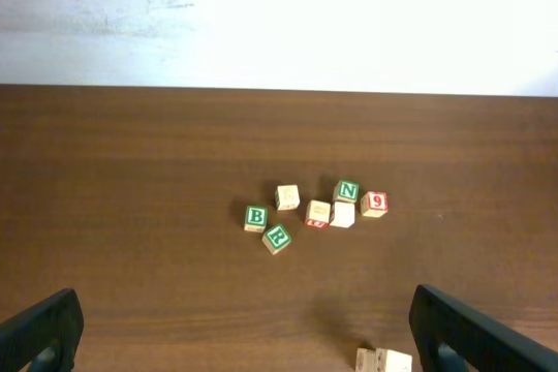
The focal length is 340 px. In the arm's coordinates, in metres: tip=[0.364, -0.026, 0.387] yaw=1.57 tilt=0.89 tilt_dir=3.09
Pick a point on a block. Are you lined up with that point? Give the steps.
Block: pixel (255, 212)
Spot straight below the gripper: (229, 334)
Offset right in the picture ≈ 0.034 m
Offset up in the picture ≈ 0.165 m
Picture right, in the arm's axes = (cos(yaw), sin(yaw)) = (cos(1.57), sin(1.57)) = (0.001, 1.000)
Picture up, in the arm's axes = (-sin(yaw), cos(yaw)) = (-1.000, 0.001)
Move = offset right × picture right + offset up × picture up = 0.034 × (0.001, 1.000) + 0.165 × (-1.000, 0.001) = (-0.165, 0.034) m
Target = tip + move = (0.364, -0.026) + (-0.165, 0.034) = (0.199, 0.008) m
Distance to move = √((-0.165)² + 0.034²) = 0.168 m
Lined up (within 0.02 m)? 0.168 ≥ 0.02, so no
